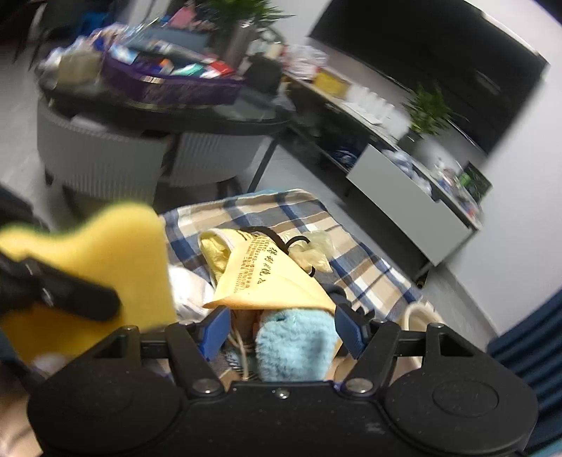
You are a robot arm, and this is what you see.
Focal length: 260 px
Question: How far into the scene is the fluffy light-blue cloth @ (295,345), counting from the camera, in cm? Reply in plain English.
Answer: The fluffy light-blue cloth @ (295,345) has a depth from the camera of 16.7 centimeters.

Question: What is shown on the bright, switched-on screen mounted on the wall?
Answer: The wall-mounted screen is dark, with no picture showing on it.

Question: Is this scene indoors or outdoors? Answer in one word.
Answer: Indoors

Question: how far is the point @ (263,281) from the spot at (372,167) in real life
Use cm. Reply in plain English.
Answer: The point @ (263,281) lies at a distance from the spot at (372,167) of about 105.8 centimeters.

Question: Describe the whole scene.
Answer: Black gripper parts are in the foreground, above a cluttered pile with a yellow item, a fluffy light-blue item and a checked cloth. Behind it, a dark round table holds a purple container full of assorted things, with grey chairs around it. A long cabinet with a green plant stands along the wall under a dark screen.

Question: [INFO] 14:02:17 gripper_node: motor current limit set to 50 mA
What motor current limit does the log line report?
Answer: 50 mA

